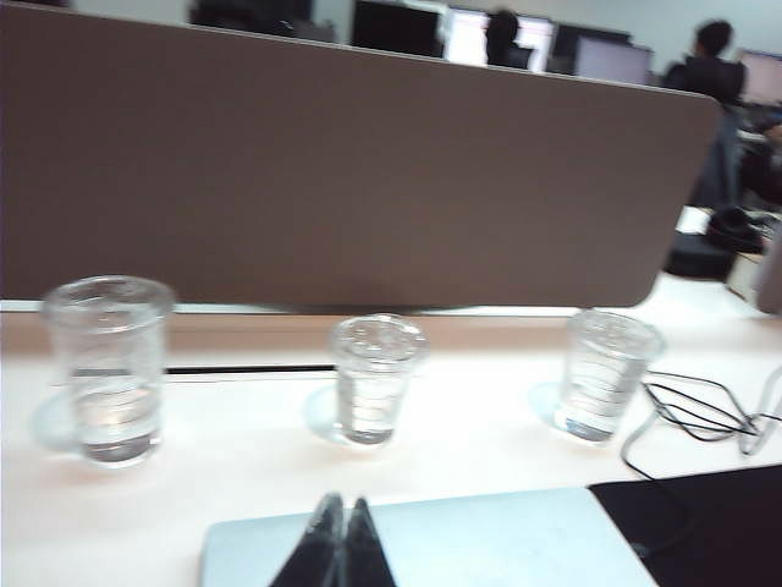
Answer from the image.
How far is the laptop laterally from where the fingertips are? No need to be exact. 8 cm to the right
depth from camera for the laptop
No need to be exact. 44 cm
Before grasping, in my camera's picture, do I need to go up or down to point straight at the laptop? down
